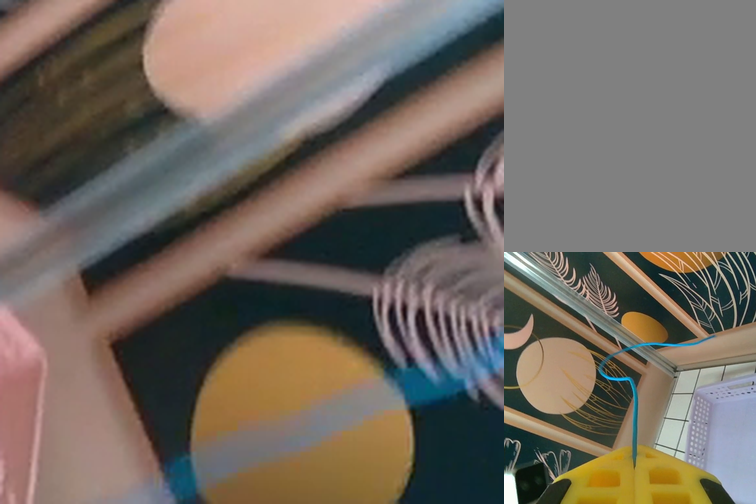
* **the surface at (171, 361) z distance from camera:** 91 centimeters
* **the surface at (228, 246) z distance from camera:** 92 centimeters
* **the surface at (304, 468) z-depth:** 85 centimeters
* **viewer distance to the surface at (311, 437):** 86 centimeters
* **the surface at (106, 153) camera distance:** 90 centimeters
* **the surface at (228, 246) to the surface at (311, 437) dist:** 18 centimeters
